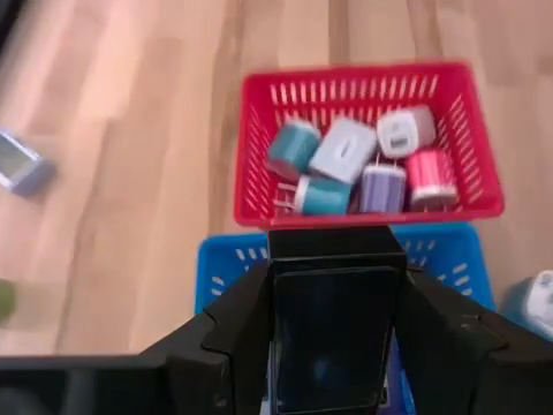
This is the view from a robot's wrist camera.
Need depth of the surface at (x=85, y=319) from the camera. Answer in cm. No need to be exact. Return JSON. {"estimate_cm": 26}
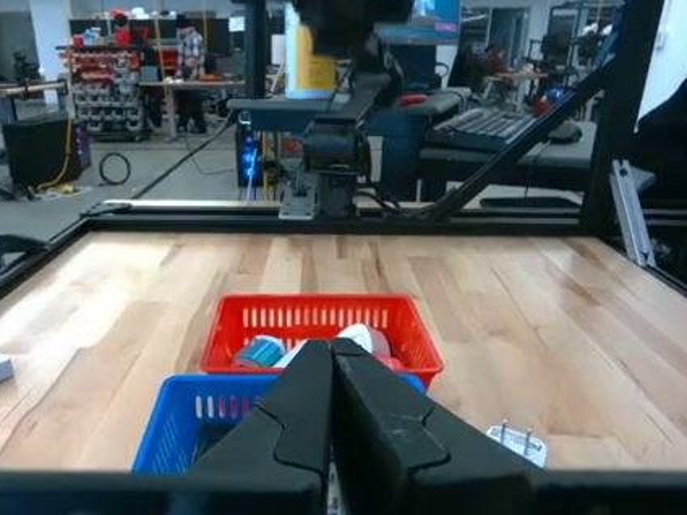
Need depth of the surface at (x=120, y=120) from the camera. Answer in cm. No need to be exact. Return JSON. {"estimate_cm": 466}
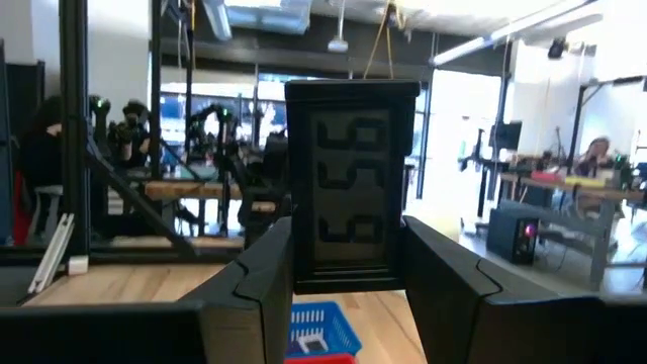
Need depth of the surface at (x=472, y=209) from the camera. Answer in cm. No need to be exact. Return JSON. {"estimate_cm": 422}
